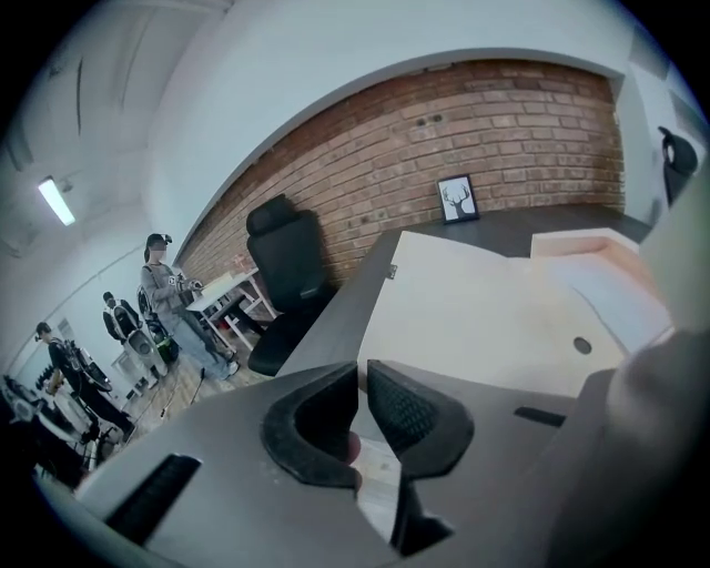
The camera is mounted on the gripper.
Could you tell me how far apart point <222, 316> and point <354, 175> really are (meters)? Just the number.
0.951
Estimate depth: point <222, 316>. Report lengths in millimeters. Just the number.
691
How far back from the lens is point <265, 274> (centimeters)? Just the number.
100.6
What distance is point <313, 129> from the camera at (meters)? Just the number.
0.642
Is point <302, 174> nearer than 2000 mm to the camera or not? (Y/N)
Y.
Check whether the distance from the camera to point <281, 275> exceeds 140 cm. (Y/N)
N.
